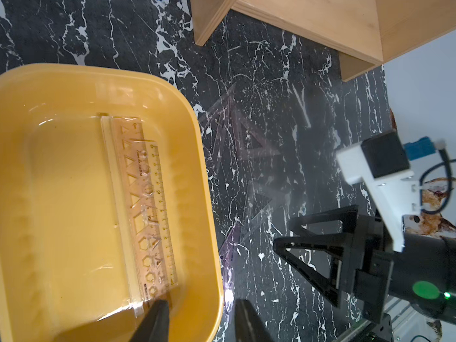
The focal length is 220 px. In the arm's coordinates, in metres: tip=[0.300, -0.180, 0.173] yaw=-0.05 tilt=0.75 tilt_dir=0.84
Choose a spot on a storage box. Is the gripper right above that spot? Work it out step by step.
Storage box: at (6, 217)
Spot straight below the gripper: (128, 251)
Error right in the image ≈ -0.094 m
Error up in the image ≈ 0.037 m
Image right, in the arm's axes = (cos(yaw), sin(yaw)) = (cos(-0.05), sin(-0.05)) = (0.999, -0.050)
Image up, in the arm's axes = (-sin(yaw), cos(yaw)) = (0.050, 0.999)
Move = error right × image right + error up × image up = -0.094 × (0.999, -0.050) + 0.037 × (0.050, 0.999) = (-0.092, 0.042) m
New position = tip + move = (0.300, -0.180) + (-0.092, 0.042) = (0.208, -0.138) m
Length of the move = √((-0.092)² + 0.042²) = 0.101 m
Lined up (within 0.02 m)? 0.101 ≥ 0.02, so no
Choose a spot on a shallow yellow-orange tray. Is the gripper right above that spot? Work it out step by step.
Shallow yellow-orange tray: at (0, 186)
Spot straight below the gripper: (128, 251)
Error right in the image ≈ -0.098 m
Error up in the image ≈ 0.059 m
Image right, in the arm's axes = (cos(yaw), sin(yaw)) = (cos(-0.05), sin(-0.05)) = (0.999, -0.050)
Image up, in the arm's axes = (-sin(yaw), cos(yaw)) = (0.050, 0.999)
Move = error right × image right + error up × image up = -0.098 × (0.999, -0.050) + 0.059 × (0.050, 0.999) = (-0.095, 0.064) m
New position = tip + move = (0.300, -0.180) + (-0.095, 0.064) = (0.205, -0.116) m
Length of the move = √((-0.095)² + 0.064²) = 0.115 m
Lined up (within 0.02 m)? 0.115 ≥ 0.02, so no
